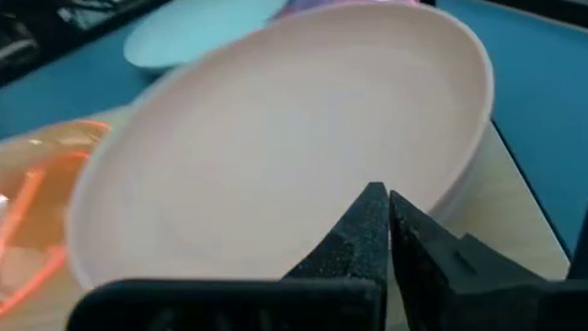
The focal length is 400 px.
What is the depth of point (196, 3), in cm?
51.3
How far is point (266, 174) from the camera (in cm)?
21.4
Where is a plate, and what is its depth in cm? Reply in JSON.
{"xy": [342, 100], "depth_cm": 23.6}
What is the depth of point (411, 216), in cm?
8.3
